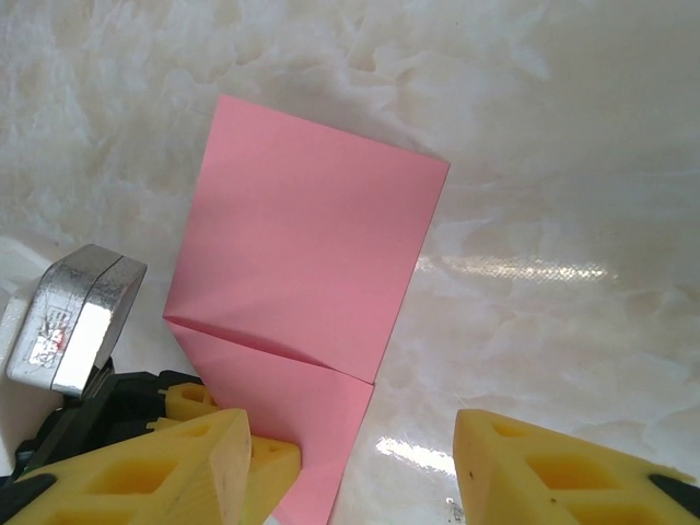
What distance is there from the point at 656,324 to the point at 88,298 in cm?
17.1

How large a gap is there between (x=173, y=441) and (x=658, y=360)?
0.134 m

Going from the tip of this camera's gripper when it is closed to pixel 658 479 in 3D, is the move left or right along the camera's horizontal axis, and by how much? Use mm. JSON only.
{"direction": "right", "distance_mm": 44}

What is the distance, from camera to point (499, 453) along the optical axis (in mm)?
69

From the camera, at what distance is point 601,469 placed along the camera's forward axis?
6.5cm

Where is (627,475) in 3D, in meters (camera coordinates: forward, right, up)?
(0.063, 0.041, -0.031)

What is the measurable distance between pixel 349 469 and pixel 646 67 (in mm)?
184

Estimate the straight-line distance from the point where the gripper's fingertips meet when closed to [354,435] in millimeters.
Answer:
101

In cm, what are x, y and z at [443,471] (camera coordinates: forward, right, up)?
(16.5, 3.6, -7.9)

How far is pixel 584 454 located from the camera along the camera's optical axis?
0.069m

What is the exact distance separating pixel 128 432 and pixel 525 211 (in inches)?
6.44

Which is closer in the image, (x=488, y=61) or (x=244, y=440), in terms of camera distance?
(x=244, y=440)

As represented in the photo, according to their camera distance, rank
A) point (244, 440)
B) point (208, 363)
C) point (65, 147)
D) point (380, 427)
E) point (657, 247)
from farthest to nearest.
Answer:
point (65, 147) → point (208, 363) → point (380, 427) → point (657, 247) → point (244, 440)

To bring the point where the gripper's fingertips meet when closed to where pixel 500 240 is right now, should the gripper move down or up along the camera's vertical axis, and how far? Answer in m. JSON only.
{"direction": "up", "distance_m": 0.045}

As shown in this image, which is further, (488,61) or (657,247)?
(488,61)

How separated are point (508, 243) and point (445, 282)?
27 millimetres

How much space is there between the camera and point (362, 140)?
18.1 cm

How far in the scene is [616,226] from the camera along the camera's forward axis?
133mm

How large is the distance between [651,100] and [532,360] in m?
0.089

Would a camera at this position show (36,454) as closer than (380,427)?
Yes

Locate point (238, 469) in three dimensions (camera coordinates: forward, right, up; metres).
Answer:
(0.087, -0.023, -0.041)

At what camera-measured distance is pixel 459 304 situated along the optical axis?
160mm

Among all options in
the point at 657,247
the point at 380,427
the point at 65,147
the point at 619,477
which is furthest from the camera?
the point at 65,147

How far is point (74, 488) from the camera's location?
61 millimetres

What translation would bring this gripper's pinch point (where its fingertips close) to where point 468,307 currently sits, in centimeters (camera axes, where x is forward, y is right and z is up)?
(6.5, 4.3, 2.0)

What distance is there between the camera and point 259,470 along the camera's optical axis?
0.518 ft

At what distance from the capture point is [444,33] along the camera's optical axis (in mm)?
161
